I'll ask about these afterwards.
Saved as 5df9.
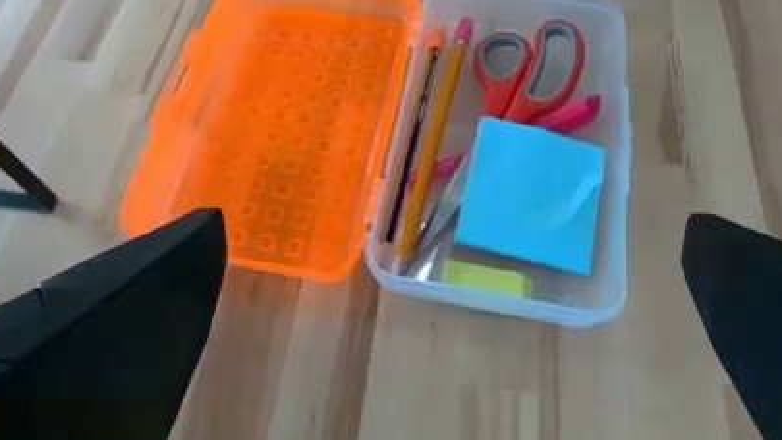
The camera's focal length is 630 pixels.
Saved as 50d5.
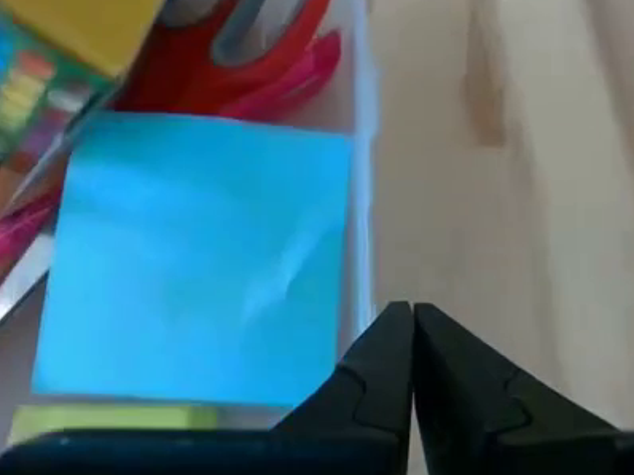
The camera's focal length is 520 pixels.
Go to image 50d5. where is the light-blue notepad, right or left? left
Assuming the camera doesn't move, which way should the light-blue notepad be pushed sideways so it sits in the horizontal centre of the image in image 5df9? left
